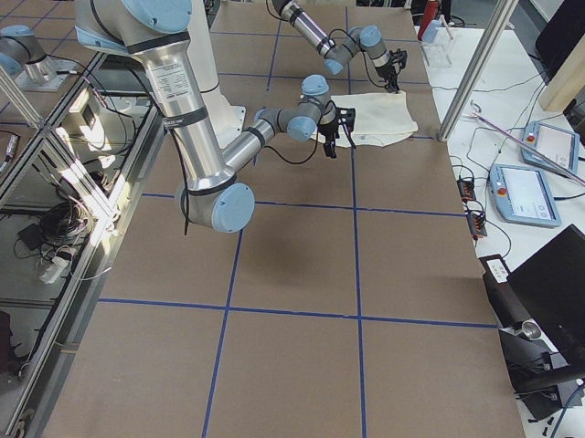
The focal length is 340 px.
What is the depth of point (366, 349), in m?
0.956
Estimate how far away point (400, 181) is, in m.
1.319
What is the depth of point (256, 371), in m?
0.922
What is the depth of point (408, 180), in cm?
131.4
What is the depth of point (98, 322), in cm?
99.4
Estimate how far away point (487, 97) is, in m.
1.794
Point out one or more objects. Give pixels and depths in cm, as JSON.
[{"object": "red bottle", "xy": [429, 15], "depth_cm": 198.7}, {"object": "aluminium frame post", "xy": [477, 62], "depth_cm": 113.9}, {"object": "clear acrylic rack", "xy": [438, 53], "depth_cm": 198.1}, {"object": "wooden dowel stick", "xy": [441, 16], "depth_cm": 194.3}, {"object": "silver metal cylinder", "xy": [529, 328], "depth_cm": 106.2}, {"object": "black laptop", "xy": [550, 284], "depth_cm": 86.7}]
